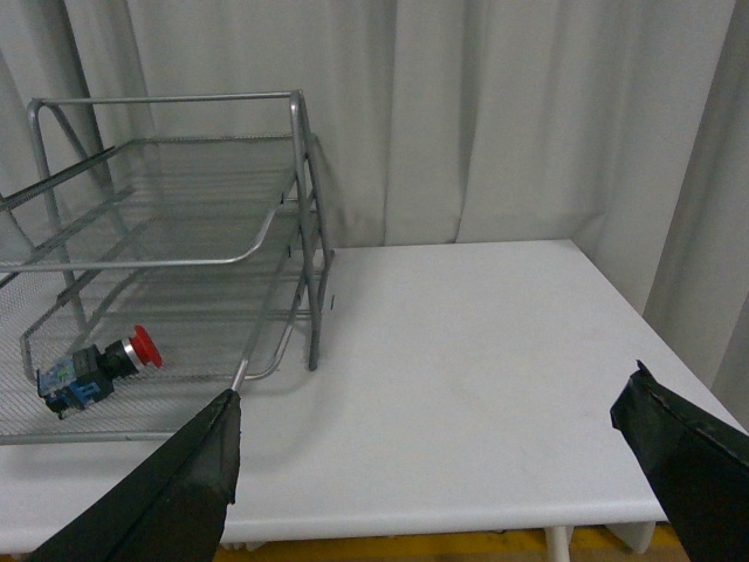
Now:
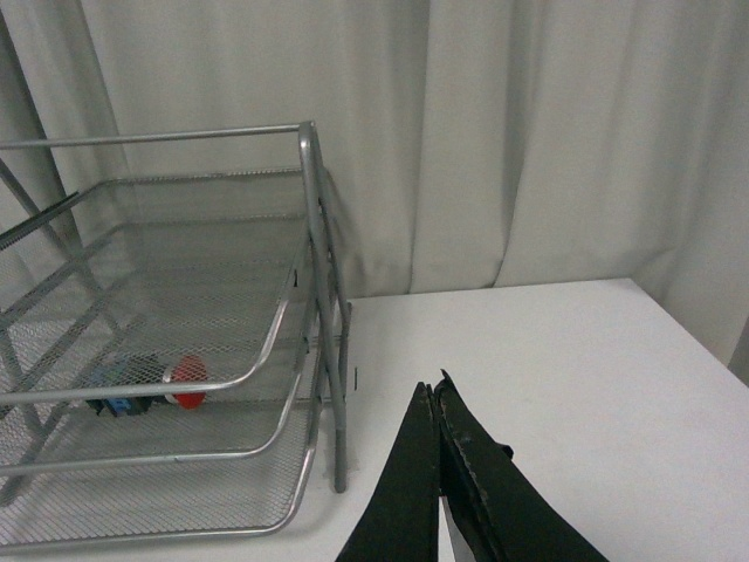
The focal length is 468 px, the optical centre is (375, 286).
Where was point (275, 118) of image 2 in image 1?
[274, 91]
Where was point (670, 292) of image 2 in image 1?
[599, 246]
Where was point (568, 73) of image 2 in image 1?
[509, 62]
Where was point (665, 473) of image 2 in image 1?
[559, 365]
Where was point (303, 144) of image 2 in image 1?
[293, 107]
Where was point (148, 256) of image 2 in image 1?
[169, 199]
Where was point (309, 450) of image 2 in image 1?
[288, 325]
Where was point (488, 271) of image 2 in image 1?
[449, 227]
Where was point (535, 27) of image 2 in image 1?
[482, 24]
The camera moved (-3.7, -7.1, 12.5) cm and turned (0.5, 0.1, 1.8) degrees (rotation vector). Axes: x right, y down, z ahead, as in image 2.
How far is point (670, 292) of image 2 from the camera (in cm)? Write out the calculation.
Same point in image 1: (599, 246)
Lens distortion: small
With the camera's turn undone = (599, 246) rotated by (-0.5, -0.1, -1.8) degrees = (597, 243)
Parallax in x = 597 - 670 = -73 px
Pixels from centre = 597 - 375 = 222 px
Depth = (focal length * move right - pixels from centre * move ahead) / parallax = (468 * (-3.7) - 222 * 12.5) / (-73) = (-1731.6 - 2775) / (-73) = -4506.6 / (-73) = 61.7 cm
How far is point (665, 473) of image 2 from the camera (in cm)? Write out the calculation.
Same point in image 1: (559, 365)
Lens distortion: small
With the camera's turn undone = (559, 365) rotated by (-0.5, -0.1, -1.8) degrees = (561, 363)
Parallax in y = 363 - 473 = -110 px
Pixels from centre = 363 - 286 = 77 px
Depth = (focal length * move down - pixels from centre * move ahead) / parallax = (468 * (-7.1) - 77 * 12.5) / (-110) = (-3322.8 - 962.5) / (-110) = -4285.3 / (-110) = 39.0 cm
